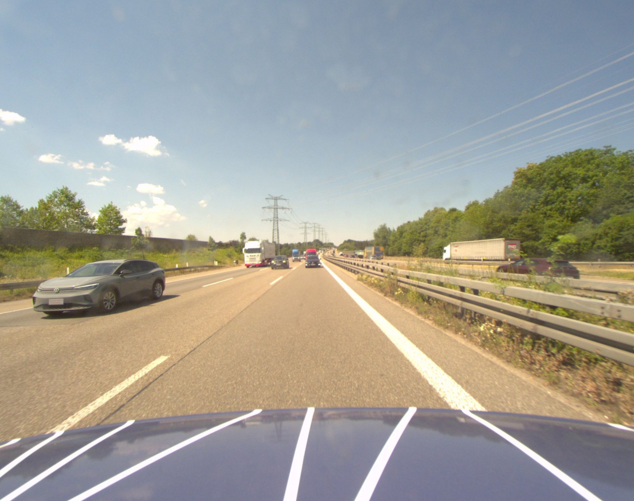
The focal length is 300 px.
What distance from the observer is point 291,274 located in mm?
25204

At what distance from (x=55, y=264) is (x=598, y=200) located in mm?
70096

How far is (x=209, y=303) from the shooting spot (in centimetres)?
1095

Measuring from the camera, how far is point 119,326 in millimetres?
7540

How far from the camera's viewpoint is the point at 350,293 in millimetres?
12629

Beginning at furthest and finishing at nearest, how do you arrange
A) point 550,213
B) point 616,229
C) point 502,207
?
1. point 502,207
2. point 550,213
3. point 616,229

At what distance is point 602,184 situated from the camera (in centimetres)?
4630

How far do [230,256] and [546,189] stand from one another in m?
68.1

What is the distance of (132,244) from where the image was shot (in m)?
47.8

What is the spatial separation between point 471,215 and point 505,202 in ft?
25.7

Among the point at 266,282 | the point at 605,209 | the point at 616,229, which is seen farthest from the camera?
the point at 605,209

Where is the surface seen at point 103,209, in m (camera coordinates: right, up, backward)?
(-38.66, 7.30, -53.78)

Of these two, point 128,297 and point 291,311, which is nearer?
point 291,311

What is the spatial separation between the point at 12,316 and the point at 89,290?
3916 millimetres

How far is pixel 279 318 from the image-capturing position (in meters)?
7.94

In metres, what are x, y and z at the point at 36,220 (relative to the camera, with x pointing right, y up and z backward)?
(-35.28, 3.71, -37.05)

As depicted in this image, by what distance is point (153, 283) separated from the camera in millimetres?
11271

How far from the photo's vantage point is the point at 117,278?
371 inches

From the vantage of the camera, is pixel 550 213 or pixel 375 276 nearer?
pixel 375 276

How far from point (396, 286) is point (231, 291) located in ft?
26.0

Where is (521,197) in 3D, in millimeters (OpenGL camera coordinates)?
(36918, 9533, -55464)

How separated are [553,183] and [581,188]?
14.9ft

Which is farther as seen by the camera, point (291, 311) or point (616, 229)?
point (616, 229)
